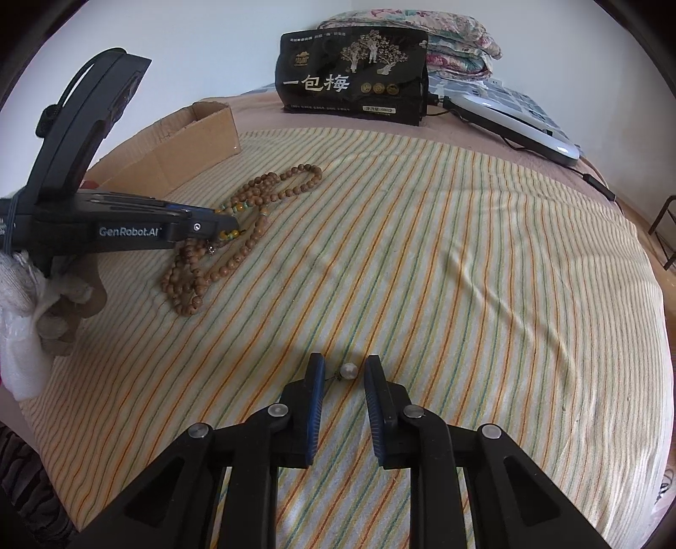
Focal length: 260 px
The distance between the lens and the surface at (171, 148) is 0.194 metres.
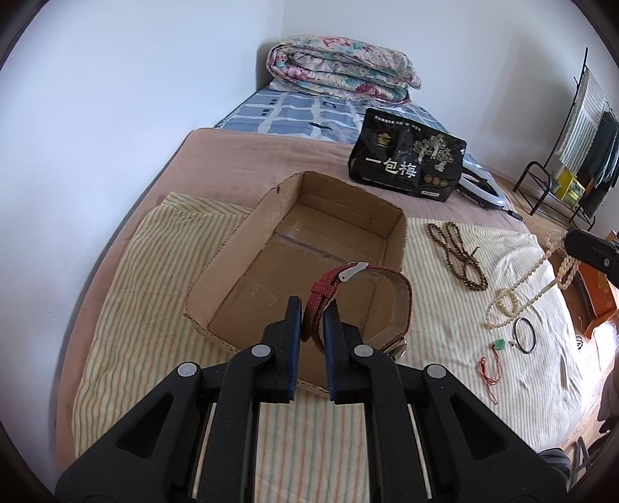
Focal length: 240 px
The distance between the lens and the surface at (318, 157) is 0.506 metres.
